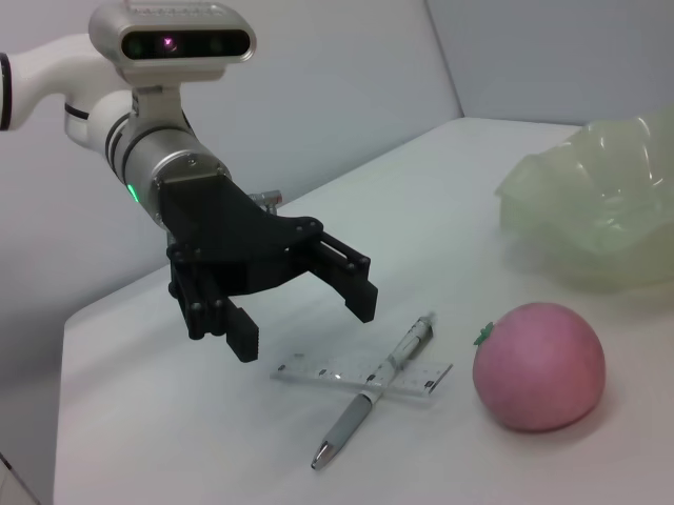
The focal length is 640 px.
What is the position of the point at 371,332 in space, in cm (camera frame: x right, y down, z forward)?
(2.0, 6.0, 48.0)

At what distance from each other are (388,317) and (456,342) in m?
0.076

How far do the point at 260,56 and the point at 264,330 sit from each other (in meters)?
0.430

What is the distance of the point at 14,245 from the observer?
0.769 metres

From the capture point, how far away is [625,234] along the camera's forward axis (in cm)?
46.8

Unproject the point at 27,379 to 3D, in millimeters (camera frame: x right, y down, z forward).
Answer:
(-398, 158, 812)

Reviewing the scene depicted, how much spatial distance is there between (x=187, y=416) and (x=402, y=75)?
0.585 metres

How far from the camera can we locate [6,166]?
74.5 cm

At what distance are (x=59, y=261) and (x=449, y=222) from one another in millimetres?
491

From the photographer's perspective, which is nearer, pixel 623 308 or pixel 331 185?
pixel 623 308

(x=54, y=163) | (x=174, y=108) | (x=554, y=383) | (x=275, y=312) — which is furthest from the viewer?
(x=54, y=163)

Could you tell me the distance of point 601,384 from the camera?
317 mm

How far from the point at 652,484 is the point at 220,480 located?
9.50 inches

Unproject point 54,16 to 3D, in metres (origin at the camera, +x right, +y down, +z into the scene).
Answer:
(-0.334, -0.275, 0.742)

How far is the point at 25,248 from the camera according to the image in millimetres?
775

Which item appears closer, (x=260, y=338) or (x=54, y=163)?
(x=260, y=338)

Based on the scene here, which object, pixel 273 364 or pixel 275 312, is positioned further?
pixel 275 312

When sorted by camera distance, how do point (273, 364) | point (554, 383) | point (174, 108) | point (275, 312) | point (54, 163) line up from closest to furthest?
point (554, 383) < point (174, 108) < point (273, 364) < point (275, 312) < point (54, 163)

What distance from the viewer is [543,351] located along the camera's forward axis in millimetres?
305

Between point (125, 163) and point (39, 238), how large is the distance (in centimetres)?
46.4

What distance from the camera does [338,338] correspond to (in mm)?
492

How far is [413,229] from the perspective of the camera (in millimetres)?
622

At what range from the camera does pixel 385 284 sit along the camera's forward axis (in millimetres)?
542
